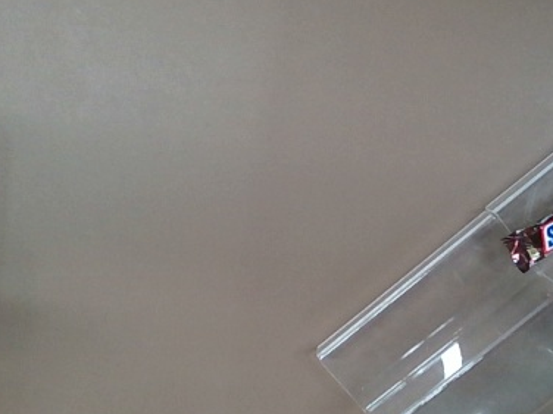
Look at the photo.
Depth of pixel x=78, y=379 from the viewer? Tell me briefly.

The photo places pixel x=78, y=379 at a depth of 64.1 centimeters.

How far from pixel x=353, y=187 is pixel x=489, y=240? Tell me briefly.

Going straight from pixel x=489, y=240 to pixel x=353, y=187 covers 14.7 centimeters.

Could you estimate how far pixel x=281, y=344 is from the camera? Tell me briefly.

The range from the camera to pixel x=281, y=344 is 60.9 centimeters.

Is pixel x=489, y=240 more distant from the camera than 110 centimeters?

no

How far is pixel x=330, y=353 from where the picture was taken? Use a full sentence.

Relative to the camera, pixel x=330, y=353 sits at a depth of 59.5 centimeters.

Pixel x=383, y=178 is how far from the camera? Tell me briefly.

The depth of pixel x=383, y=178 is 58.6 centimeters.

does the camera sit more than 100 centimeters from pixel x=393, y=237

no

